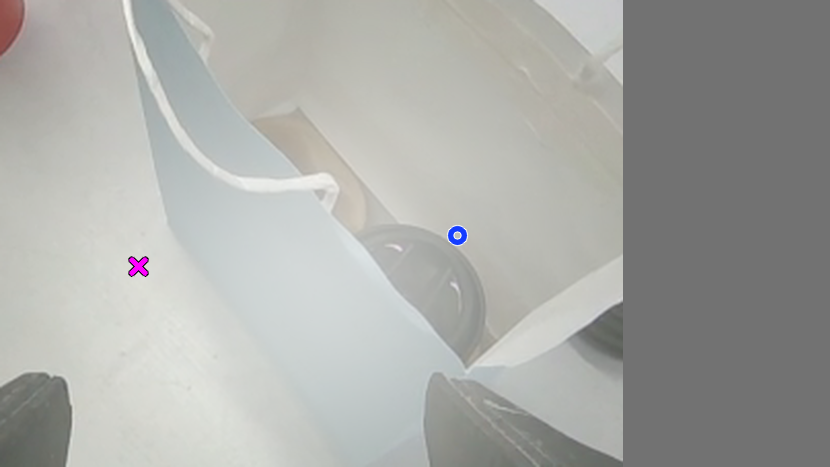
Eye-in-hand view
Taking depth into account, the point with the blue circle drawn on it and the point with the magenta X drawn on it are 0.215 meters apart.
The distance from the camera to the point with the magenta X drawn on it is 0.538 meters.
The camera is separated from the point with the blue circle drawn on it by 0.452 meters.
